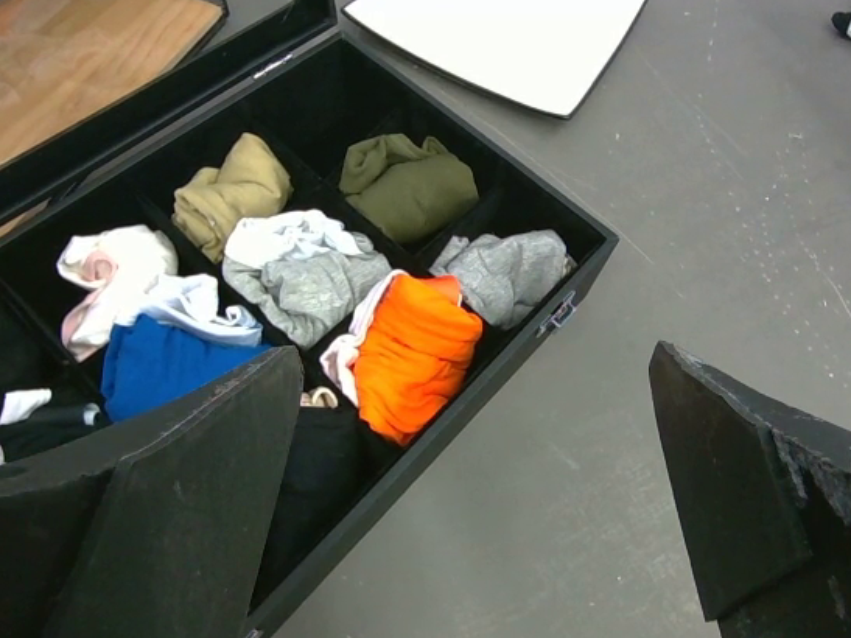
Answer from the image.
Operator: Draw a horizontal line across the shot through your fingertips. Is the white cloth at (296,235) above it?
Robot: Yes.
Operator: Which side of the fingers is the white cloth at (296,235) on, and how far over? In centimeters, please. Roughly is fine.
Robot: Left by 10 centimetres.
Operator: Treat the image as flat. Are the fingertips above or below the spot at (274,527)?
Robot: Above.
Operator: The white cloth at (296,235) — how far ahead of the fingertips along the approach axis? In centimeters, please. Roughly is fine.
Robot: About 17 centimetres.
